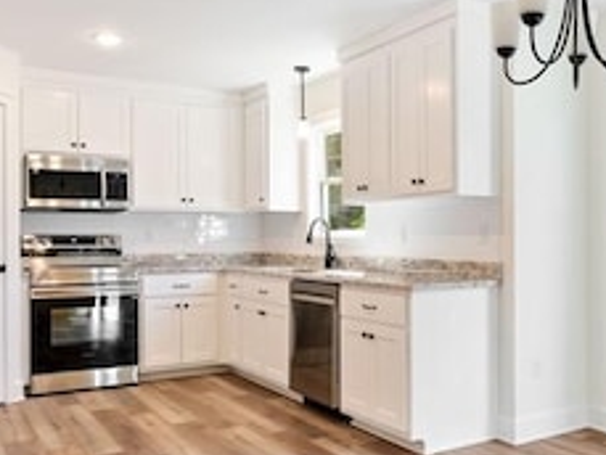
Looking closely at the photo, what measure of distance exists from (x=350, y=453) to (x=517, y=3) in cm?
244

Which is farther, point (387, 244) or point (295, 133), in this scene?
point (295, 133)

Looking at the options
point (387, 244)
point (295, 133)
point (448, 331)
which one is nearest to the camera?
point (448, 331)

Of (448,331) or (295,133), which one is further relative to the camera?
(295,133)

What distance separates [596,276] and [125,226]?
390 centimetres

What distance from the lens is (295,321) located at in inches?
185

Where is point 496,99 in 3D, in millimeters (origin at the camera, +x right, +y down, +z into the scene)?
(1125, -727, 3802)

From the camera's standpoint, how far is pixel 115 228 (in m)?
6.01

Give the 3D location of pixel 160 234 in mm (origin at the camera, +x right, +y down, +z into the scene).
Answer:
(-1196, 74, 6211)

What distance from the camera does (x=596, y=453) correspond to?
3.39 metres

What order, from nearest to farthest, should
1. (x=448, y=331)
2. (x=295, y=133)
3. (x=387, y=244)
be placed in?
(x=448, y=331)
(x=387, y=244)
(x=295, y=133)

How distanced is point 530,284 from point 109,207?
3.34 meters

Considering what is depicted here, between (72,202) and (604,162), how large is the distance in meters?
3.80

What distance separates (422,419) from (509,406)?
1.79ft

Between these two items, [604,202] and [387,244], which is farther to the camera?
[387,244]

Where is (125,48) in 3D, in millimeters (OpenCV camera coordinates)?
(-1162, -1209, 4914)

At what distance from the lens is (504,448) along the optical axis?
140 inches

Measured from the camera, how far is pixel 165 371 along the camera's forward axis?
5.65 metres

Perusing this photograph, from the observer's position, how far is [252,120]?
19.8 ft

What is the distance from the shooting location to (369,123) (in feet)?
14.4

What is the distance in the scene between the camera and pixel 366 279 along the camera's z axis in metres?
4.02

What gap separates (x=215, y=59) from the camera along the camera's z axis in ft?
16.8

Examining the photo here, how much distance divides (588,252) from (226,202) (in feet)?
10.8
